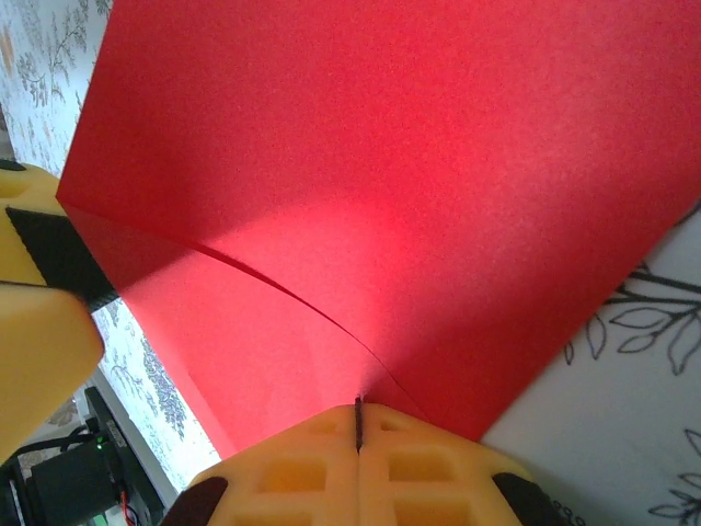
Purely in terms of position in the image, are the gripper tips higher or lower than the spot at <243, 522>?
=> higher
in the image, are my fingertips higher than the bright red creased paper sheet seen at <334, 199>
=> no
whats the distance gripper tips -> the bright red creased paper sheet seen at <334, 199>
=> 2.0 in
